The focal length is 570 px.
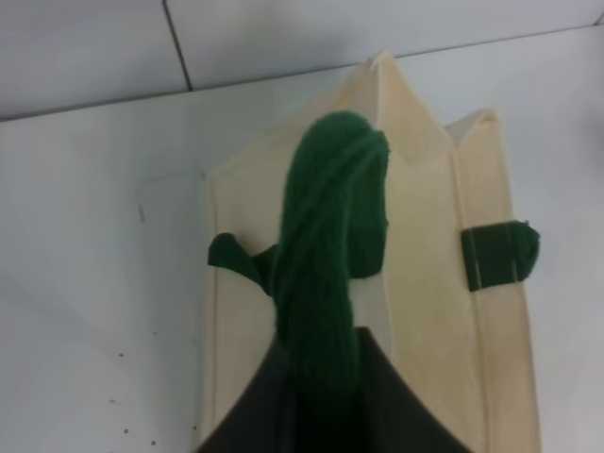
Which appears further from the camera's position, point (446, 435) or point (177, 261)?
point (177, 261)

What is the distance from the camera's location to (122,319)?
485 mm

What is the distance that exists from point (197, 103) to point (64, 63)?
0.115 metres

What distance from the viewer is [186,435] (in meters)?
0.465

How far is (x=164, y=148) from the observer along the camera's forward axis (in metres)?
0.520

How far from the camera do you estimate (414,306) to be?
470 mm

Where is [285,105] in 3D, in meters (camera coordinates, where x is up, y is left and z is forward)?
(0.116, 0.020, 0.533)

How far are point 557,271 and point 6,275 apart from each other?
47.5cm

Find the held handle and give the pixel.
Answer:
(329, 244)

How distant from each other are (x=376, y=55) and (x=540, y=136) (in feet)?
0.558

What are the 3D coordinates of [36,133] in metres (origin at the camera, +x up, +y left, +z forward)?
(0.086, 0.243, 0.519)

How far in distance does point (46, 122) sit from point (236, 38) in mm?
191

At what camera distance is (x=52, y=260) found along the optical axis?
19.46 inches

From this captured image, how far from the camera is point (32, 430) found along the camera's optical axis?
1.515 ft

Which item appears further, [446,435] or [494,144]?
[494,144]

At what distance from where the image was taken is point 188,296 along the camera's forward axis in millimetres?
491

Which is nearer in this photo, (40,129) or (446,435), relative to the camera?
(446,435)

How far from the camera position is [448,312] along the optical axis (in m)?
0.480
